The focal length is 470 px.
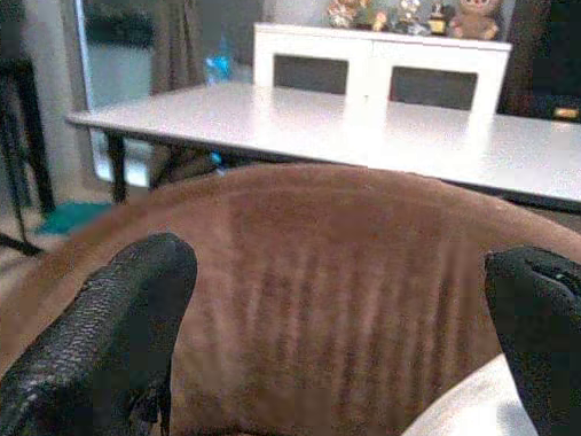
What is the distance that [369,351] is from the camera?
0.593 meters

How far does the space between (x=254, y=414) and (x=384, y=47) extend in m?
0.990

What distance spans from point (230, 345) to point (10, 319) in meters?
0.261

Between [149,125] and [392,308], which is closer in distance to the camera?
[392,308]

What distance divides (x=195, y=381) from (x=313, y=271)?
215 mm

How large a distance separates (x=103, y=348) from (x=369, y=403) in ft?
1.944

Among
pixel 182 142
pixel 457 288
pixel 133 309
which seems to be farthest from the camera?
pixel 182 142

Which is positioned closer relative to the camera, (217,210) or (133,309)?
(133,309)

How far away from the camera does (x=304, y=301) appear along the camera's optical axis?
612 millimetres

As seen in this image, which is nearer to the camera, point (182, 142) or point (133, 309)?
point (133, 309)

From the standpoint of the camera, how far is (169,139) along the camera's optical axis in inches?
32.83

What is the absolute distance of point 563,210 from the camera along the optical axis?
0.664 metres

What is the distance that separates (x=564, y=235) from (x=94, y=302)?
2.028ft

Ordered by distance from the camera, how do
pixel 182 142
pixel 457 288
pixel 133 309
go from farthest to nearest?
pixel 182 142
pixel 457 288
pixel 133 309

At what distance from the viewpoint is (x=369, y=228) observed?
61.4cm

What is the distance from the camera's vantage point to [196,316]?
1.997 ft

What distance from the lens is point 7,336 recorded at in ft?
1.693

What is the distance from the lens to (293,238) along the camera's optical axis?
2.049 ft

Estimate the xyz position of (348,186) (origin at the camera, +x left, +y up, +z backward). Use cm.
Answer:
(-8.2, 4.4, -65.1)

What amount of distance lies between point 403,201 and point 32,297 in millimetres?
471

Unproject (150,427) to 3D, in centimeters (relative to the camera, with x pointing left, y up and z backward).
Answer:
(2.2, -3.4, -7.5)

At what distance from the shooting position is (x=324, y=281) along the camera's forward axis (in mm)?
610

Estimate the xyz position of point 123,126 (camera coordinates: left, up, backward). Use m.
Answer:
(0.306, 0.167, -0.861)
